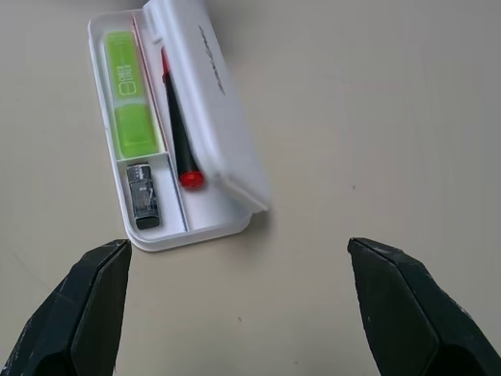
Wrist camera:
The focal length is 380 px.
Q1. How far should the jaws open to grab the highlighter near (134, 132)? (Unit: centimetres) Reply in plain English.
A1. The estimated width of the highlighter near (134, 132) is 2.3 centimetres.

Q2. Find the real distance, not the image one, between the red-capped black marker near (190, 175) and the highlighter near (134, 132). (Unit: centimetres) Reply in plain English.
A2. The estimated distance from the highlighter near (134, 132) to the red-capped black marker near (190, 175) is 5.3 centimetres.

